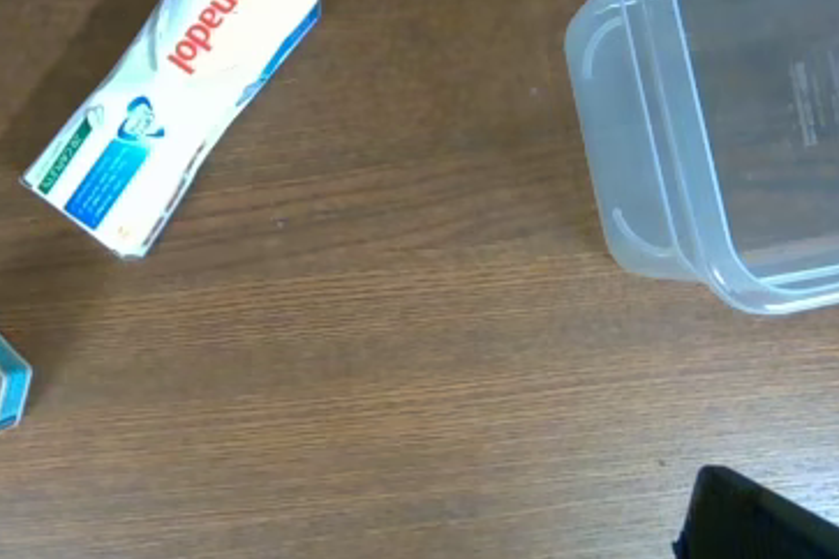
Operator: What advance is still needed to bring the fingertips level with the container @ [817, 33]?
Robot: Around 247mm forward.
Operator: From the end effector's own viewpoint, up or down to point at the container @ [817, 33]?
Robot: That's a move up.
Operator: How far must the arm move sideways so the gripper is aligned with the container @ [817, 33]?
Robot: For the container @ [817, 33]: 204mm right.
